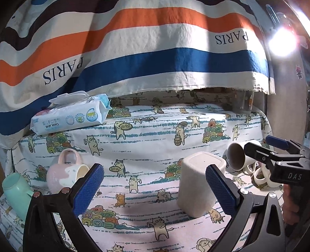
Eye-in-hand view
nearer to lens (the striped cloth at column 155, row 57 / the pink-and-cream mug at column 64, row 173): The pink-and-cream mug
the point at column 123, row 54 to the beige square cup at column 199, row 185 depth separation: 4.0 inches
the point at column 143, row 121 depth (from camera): 10.0 inches
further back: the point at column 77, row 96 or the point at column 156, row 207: The point at column 77, row 96
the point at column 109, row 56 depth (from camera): 9.5 inches
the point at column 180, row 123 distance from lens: 10.5 inches
